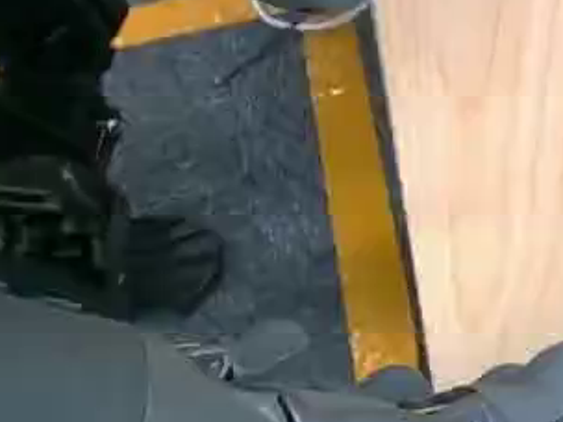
[request] Give me the depth of the spot at (358, 121).
[reply] roughly 0.877 m
[request] distance camera the spot at (228, 245)
[reply] roughly 0.833 m
[request] Are the camera and the spot at (67, 23) separated by more than 1.1 m? Reply YES or NO.
[reply] NO
[request] distance camera the spot at (200, 210)
[reply] roughly 0.856 m
[request] Determine the distance from the spot at (204, 184) to the spot at (200, 210).
[reply] roughly 0.030 m
